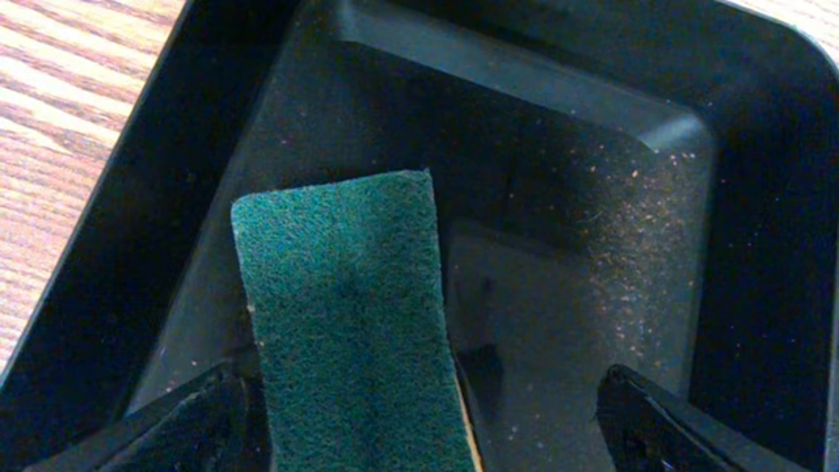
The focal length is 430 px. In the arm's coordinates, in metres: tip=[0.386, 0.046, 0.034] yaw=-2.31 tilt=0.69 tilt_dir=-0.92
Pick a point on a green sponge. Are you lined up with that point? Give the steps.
Green sponge: at (348, 327)
Spot straight below the gripper: (405, 375)
Gap right in the image ≈ -0.017 m
Gap up in the image ≈ 0.014 m
Image right, in the arm's axes = (cos(yaw), sin(yaw)) = (cos(-2.31), sin(-2.31)) = (-0.674, -0.739)
Image up, in the arm's axes = (-sin(yaw), cos(yaw)) = (0.739, -0.674)
Move = gap right · image right + gap up · image up = -0.017 · (-0.674, -0.739) + 0.014 · (0.739, -0.674) = (0.022, 0.003) m
Goal = tip + move = (0.386, 0.046) + (0.022, 0.003) = (0.408, 0.049) m
Distance to move = √(0.022² + 0.003²) = 0.022 m
Lined up (within 0.02 m)? 0.022 ≥ 0.02, so no
